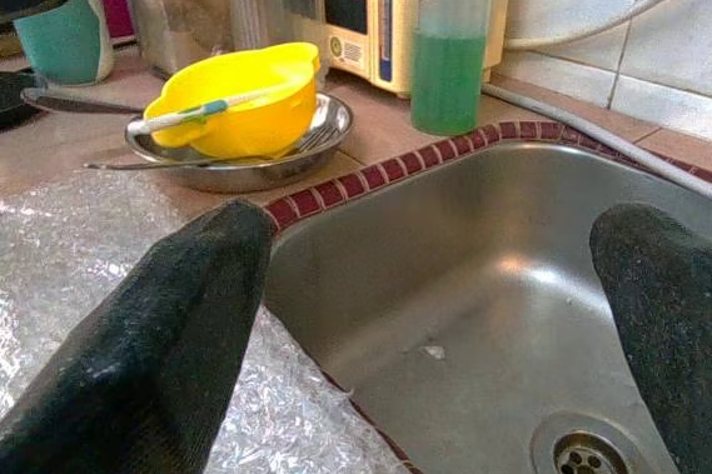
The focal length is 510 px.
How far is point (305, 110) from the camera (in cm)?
35.1
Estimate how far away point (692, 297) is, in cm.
6.9
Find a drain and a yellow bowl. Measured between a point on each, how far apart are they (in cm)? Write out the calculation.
Drain: at (588, 463), depth ≈ 34.6 cm
Yellow bowl: at (263, 125), depth ≈ 33.0 cm
Gap in the image plane ≈ 31.9 cm
Depth gap = 34.6 - 33.0 = 1.6 cm
Distance = √(gap in the image plane² + depth gap²) = √(31.9² + 1.6²) = 31.9 cm
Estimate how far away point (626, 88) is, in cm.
47.0
